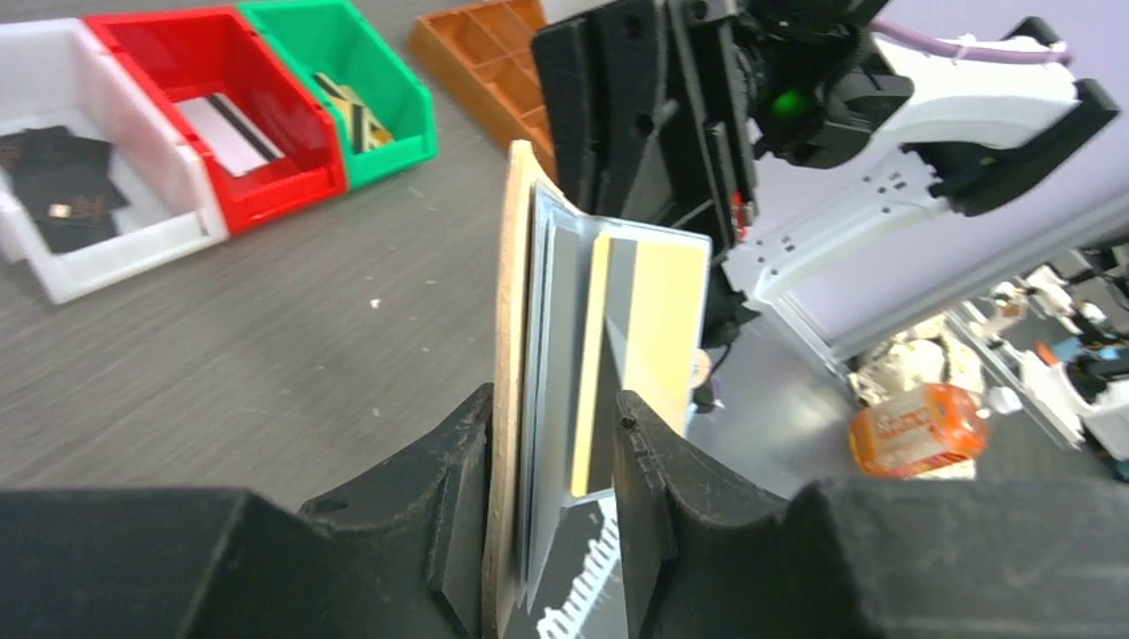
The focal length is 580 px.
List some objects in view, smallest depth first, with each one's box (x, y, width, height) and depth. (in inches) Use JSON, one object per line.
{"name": "black card", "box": [36, 217, 81, 37], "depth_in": 16.3}
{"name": "black card", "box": [12, 164, 116, 64], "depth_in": 17.1}
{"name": "white plastic bin", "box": [0, 19, 229, 285], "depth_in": 17.2}
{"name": "red plastic bin", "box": [85, 7, 262, 227], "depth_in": 19.5}
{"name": "green plastic bin", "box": [237, 0, 201, 190], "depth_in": 23.5}
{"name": "orange plastic bottle", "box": [849, 383, 140, 95], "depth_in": 28.9}
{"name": "brown compartment tray", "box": [409, 0, 146, 176], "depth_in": 30.2}

